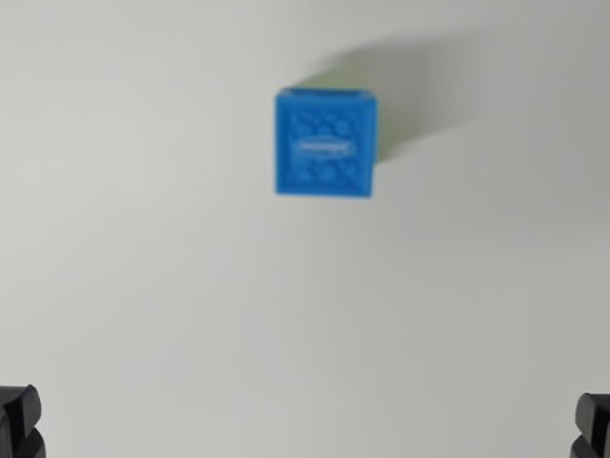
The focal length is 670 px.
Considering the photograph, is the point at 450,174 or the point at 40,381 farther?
the point at 40,381

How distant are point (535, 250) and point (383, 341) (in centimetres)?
12.9

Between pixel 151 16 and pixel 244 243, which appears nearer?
pixel 151 16

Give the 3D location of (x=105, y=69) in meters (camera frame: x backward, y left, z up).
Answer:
(-0.455, 0.133, 0.106)

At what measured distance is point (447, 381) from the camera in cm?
51.0

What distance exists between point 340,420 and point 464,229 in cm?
17.8

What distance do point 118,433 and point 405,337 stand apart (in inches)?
9.31

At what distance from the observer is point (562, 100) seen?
1.473ft

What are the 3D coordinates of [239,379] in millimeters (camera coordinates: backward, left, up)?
(-516, 50, -115)

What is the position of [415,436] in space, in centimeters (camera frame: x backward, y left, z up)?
(-52.4, -8.7, -16.2)

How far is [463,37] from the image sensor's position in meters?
0.441

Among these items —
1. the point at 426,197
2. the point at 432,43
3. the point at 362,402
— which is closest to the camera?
the point at 432,43

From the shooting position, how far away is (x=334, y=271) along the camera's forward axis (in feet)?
1.602

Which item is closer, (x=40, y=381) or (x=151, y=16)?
(x=151, y=16)

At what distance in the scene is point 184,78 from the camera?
455 mm

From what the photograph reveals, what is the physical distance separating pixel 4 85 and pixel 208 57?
0.457 feet

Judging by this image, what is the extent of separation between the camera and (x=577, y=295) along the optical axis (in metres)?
0.487

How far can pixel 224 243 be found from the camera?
0.486m

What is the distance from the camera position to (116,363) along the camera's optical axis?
515 mm

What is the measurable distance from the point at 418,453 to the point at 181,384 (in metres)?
0.193

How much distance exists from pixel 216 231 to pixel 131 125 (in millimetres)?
93

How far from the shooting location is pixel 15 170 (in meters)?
0.477

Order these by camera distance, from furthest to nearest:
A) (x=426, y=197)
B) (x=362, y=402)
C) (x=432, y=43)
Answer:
(x=362, y=402) → (x=426, y=197) → (x=432, y=43)
